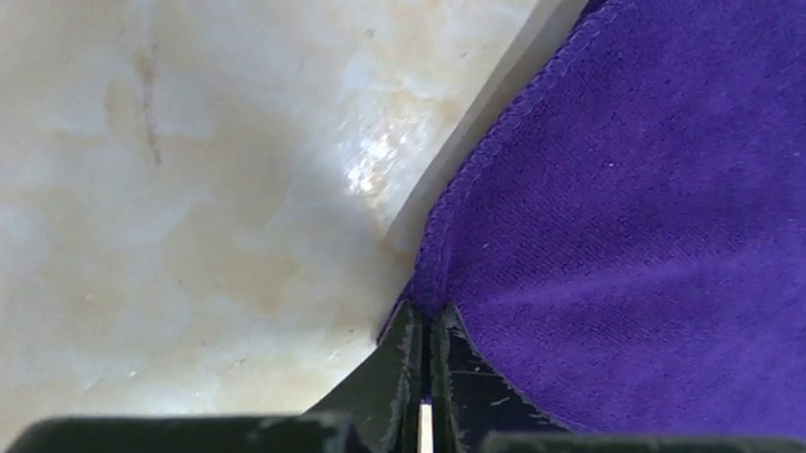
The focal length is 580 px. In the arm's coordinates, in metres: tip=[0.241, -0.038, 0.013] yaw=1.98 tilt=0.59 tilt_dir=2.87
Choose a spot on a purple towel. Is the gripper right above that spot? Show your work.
Purple towel: pixel (684, 256)
Spot straight below the gripper: (423, 312)
Gap right in the image ~ 0.088 m
Gap up in the image ~ 0.000 m
Image right, in the arm's axes = (cos(yaw), sin(yaw)) = (cos(1.98), sin(1.98)) = (-0.398, 0.917)
Image up, in the arm's axes = (-sin(yaw), cos(yaw)) = (-0.917, -0.398)
Move = gap right * image right + gap up * image up = 0.088 * (-0.398, 0.917) + 0.000 * (-0.917, -0.398) = (-0.035, 0.081) m
Target = tip + move = (0.241, -0.038) + (-0.035, 0.081) = (0.206, 0.043) m
Distance to move = sqrt((-0.035)**2 + 0.081**2) = 0.088 m
Lined up (within 0.02 m)? 0.088 >= 0.02, so no
